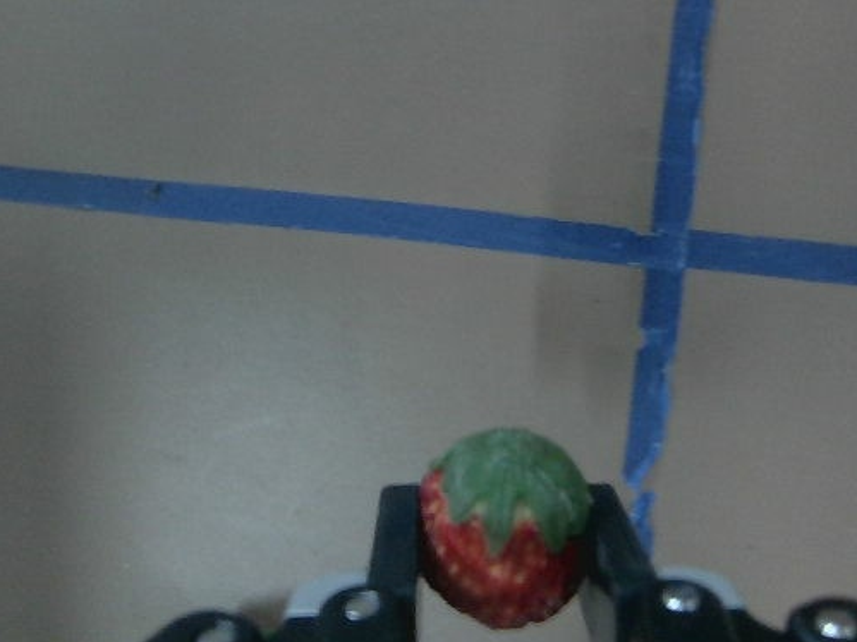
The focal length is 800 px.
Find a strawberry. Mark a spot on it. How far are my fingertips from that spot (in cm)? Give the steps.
Where the fingertips would meet: pixel (497, 535), depth ~ 16.0 cm
Strawberry: pixel (505, 502), depth ~ 13.1 cm
Forward = object depth - fingertip depth = 13.1 - 16.0 = -2.9 cm
Right of the fingertips ~ -0.1 cm
Down from the fingertips ~ -1.6 cm
Straight-line distance = sqrt(forward**2 + right**2 + down**2) = sqrt((-2.9)**2 + (-0.1)**2 + (-1.6)**2) = 3.3 cm
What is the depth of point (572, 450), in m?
0.21
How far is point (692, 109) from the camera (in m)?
0.20
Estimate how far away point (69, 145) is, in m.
0.22
